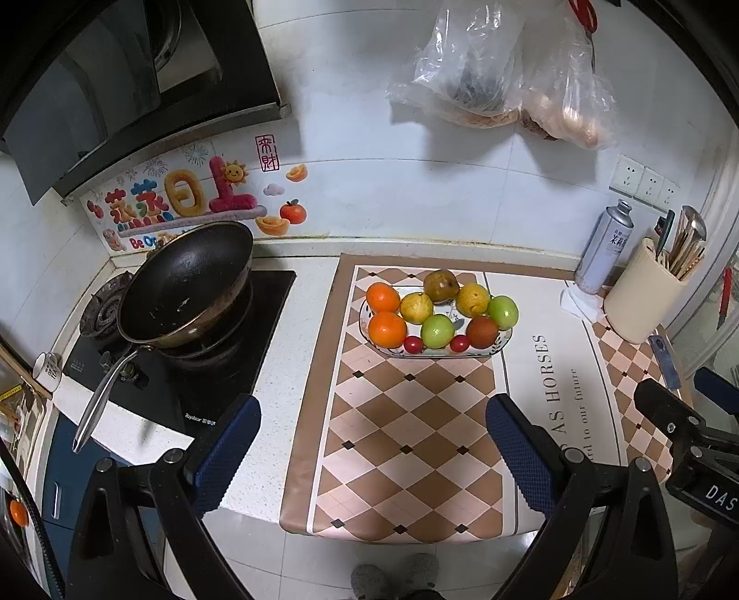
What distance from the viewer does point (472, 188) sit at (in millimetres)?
491

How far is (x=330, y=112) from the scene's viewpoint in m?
0.400

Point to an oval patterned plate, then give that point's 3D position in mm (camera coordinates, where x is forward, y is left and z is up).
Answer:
[500,345], at (442, -220, -54)

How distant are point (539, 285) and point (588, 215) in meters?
0.212

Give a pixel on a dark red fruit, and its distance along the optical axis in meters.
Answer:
(482, 331), 0.425 meters

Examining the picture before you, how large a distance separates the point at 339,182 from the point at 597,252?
22.81 inches

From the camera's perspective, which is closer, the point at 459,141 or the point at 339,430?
the point at 339,430

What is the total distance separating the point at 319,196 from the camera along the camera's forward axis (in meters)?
0.542

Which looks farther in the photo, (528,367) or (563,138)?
(528,367)

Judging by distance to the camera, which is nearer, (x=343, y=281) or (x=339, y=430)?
(x=339, y=430)

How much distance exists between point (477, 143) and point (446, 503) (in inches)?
22.77

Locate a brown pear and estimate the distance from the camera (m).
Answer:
(441,285), 0.467 m

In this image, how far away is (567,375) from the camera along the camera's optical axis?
1.358ft

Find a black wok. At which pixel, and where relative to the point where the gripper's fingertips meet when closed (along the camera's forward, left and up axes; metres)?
(184,285), offset (0.376, 0.397, 0.092)

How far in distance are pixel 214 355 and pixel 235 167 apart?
0.384m

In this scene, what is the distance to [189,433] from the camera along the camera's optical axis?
36.8cm

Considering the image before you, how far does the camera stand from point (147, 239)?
2.086 ft

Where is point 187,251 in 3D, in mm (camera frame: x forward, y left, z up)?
(513, 401, 135)

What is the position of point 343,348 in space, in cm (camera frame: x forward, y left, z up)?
(48.1, 4.7, -6.0)

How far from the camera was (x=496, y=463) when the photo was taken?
0.337 meters

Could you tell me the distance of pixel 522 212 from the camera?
510mm
